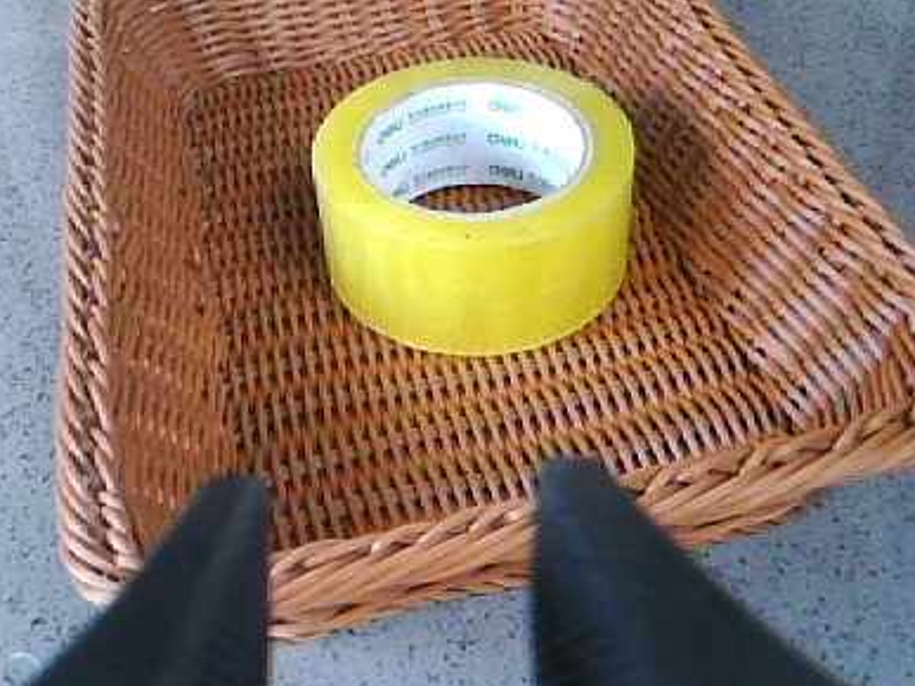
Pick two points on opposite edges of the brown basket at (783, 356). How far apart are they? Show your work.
Physical span ~ 24.1 cm
Opposite edges: (64, 330), (834, 153)
Apparent span = sqrt((834 - 64)**2 + (330 - 153)**2) = 790 px
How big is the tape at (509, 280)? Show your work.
Physical span ~ 10.2 cm
Opposite edges: (320, 206), (630, 206)
Apparent span = 630 - 320 = 310 px
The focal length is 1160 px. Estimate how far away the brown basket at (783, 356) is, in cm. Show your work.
Distance = focal length * physical span / apparent span = 1160 * 24.1 / 790 = 35.4 cm
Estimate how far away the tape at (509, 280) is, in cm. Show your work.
Distance = focal length * physical span / apparent span = 1160 * 10.2 / 310 = 38.2 cm
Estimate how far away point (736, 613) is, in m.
0.080
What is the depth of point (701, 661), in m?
0.073
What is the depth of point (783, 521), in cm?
34.4
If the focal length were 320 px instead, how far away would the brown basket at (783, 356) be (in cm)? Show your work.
Distance = focal length * physical span / apparent span = 320 * 24.1 / 790 = 9.8 cm
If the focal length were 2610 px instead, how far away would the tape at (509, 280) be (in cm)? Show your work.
Distance = focal length * physical span / apparent span = 2610 * 10.2 / 310 = 85.9 cm
